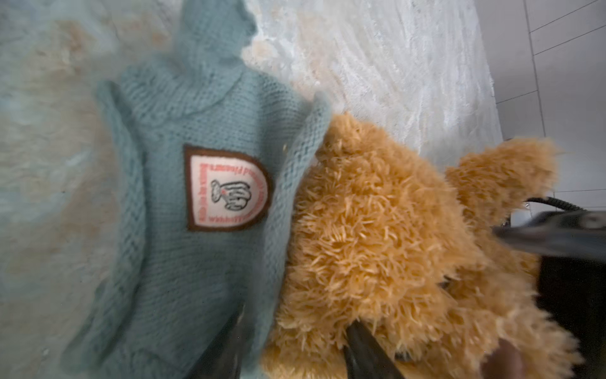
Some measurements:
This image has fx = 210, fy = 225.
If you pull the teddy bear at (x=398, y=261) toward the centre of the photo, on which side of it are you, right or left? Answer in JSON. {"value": "left"}
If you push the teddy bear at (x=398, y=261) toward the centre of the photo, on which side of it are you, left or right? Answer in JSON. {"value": "right"}
